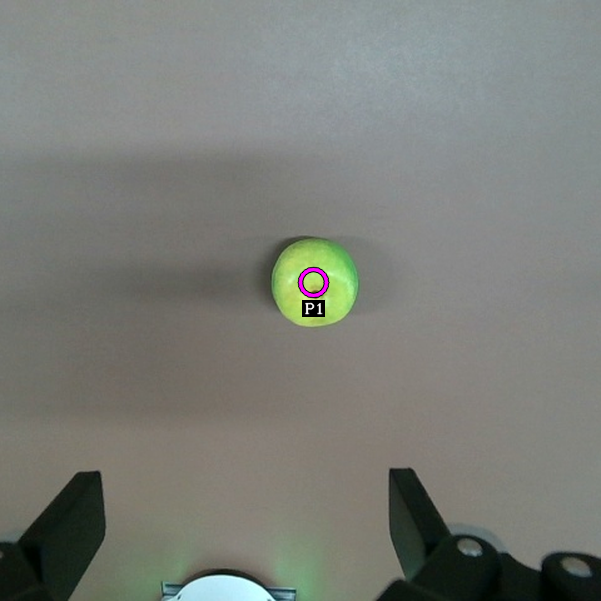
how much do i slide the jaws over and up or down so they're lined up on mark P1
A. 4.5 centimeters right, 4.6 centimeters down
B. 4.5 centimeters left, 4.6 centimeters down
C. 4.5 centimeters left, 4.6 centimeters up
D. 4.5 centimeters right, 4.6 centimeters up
D
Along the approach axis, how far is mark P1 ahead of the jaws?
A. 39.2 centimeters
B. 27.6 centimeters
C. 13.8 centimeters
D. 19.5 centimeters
B
